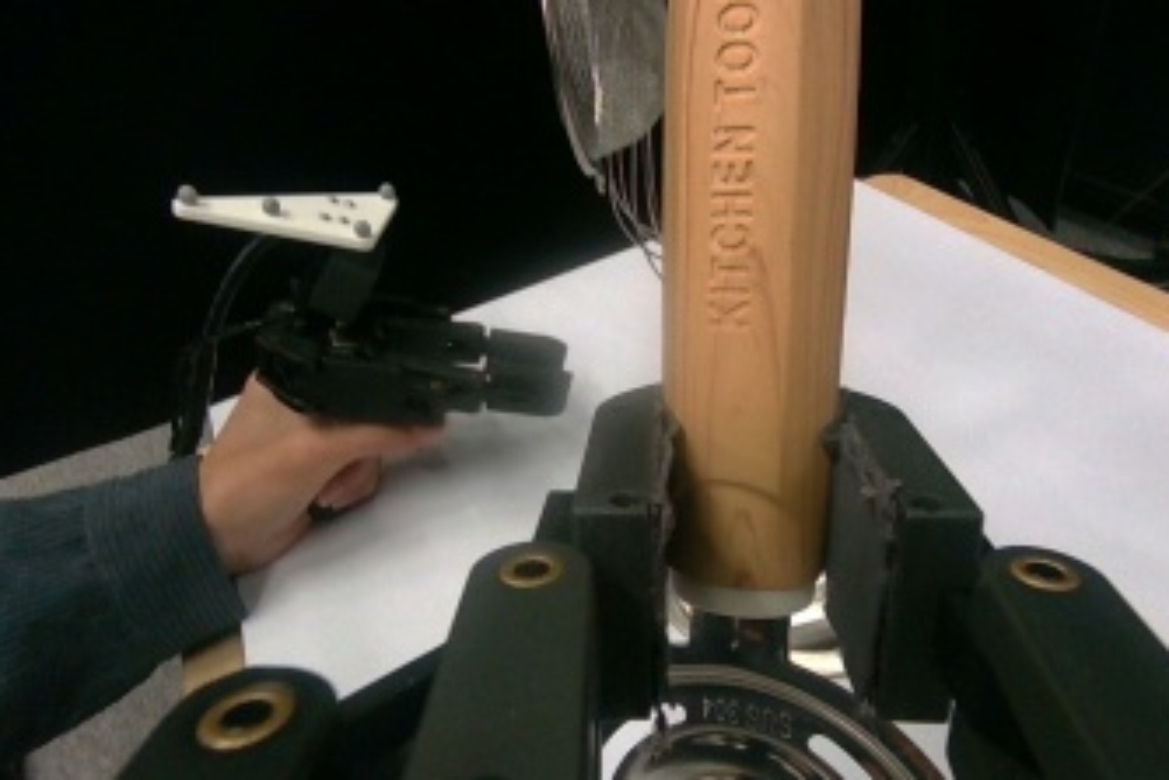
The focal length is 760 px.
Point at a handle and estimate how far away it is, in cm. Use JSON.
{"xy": [757, 295], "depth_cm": 9.2}
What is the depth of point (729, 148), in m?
0.090
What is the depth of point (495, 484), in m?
0.404
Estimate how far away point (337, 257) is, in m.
0.318
